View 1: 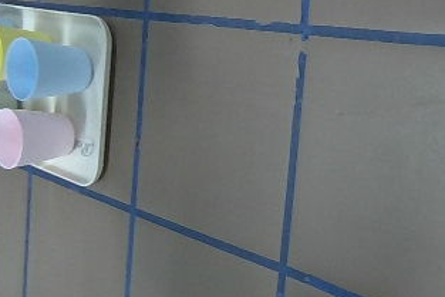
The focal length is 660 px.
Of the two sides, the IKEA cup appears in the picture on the left.
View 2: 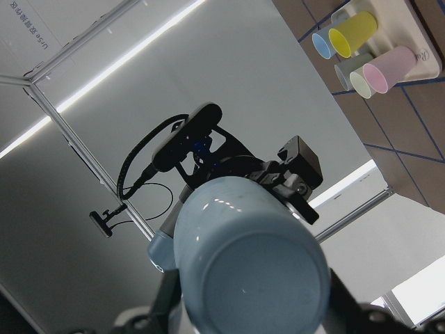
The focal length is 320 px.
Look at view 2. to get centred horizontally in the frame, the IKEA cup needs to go left.
